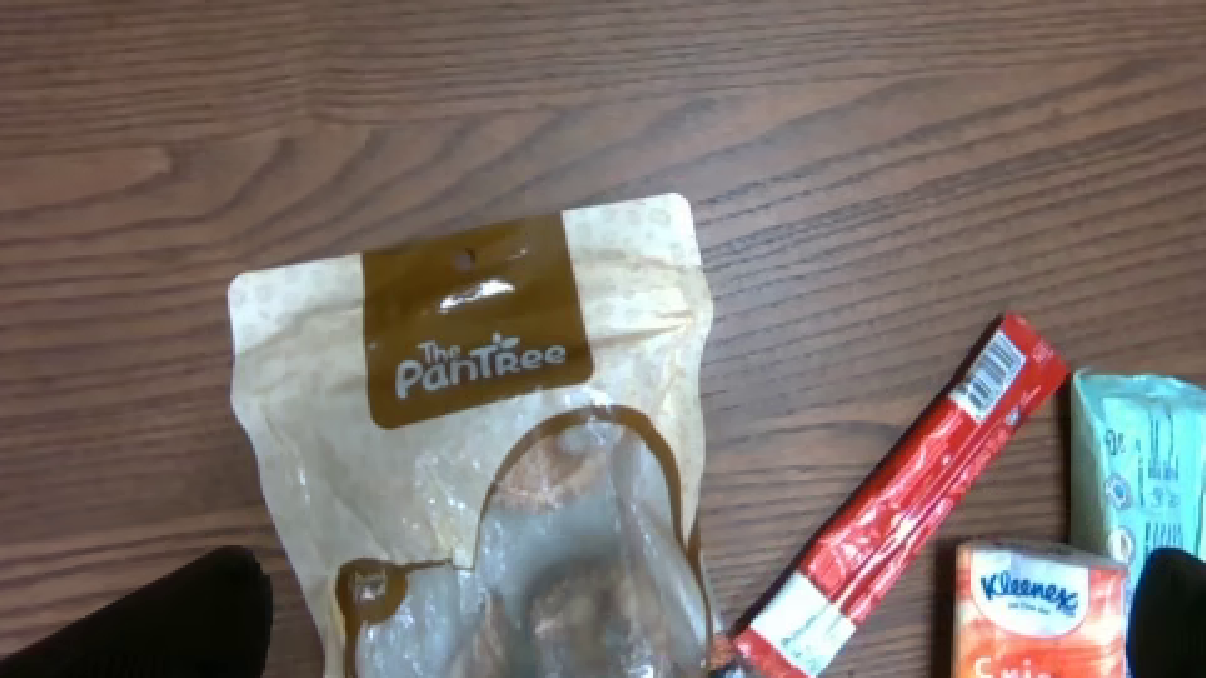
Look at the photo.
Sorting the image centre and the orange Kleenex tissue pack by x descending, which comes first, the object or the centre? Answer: The object
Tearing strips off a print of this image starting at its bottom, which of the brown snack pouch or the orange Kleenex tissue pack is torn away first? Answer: The orange Kleenex tissue pack
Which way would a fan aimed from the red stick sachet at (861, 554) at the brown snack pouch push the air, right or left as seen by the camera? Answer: Left
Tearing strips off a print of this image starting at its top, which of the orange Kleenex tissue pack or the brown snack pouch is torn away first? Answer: The brown snack pouch
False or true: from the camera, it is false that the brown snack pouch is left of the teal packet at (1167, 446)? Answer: False
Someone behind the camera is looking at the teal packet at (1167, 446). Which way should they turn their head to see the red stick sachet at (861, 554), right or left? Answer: Left
